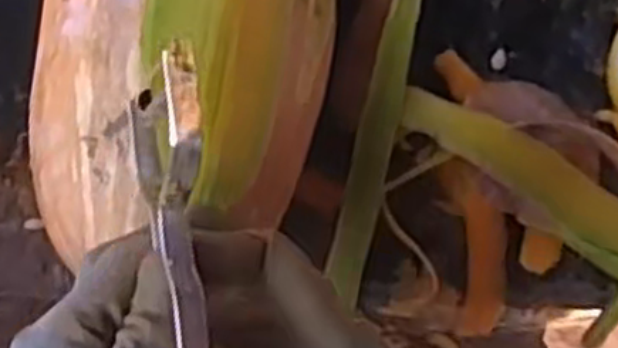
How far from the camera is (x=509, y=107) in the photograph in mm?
580

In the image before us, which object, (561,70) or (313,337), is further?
(561,70)

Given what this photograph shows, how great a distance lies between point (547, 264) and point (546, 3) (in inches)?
6.32

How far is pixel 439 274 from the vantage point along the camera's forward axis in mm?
558

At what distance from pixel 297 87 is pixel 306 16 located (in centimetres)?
3.7

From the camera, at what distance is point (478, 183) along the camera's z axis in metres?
0.554

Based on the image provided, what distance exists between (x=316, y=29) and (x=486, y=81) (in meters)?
0.143

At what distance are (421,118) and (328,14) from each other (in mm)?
84

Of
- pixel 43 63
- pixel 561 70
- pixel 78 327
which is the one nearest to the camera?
pixel 78 327

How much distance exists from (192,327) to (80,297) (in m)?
0.048

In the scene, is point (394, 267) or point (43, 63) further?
point (394, 267)

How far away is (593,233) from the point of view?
55.7cm

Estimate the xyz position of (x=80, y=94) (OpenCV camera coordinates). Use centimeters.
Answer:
(-10.1, -3.5, 44.0)

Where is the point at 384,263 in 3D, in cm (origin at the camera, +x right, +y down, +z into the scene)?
(4.1, 4.9, 55.7)

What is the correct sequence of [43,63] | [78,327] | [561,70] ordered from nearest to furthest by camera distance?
[78,327] < [43,63] < [561,70]

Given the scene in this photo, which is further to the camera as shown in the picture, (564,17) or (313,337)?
(564,17)

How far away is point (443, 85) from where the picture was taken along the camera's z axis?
59.4 centimetres

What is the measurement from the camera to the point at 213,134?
43.8 centimetres

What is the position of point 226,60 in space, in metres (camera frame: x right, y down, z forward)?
(-0.037, -0.050, 0.447)

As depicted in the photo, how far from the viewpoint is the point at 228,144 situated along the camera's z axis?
0.442 m

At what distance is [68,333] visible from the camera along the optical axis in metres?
0.335

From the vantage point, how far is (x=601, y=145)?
58.0cm

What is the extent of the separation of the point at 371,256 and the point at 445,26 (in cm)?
14.8
